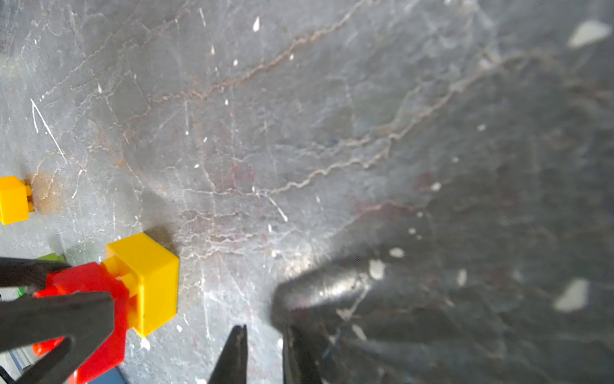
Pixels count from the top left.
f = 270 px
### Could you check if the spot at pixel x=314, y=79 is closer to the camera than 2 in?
No

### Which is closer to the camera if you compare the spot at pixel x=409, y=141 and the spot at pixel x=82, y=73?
The spot at pixel x=409, y=141

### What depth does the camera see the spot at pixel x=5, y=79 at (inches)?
Around 8.0 in

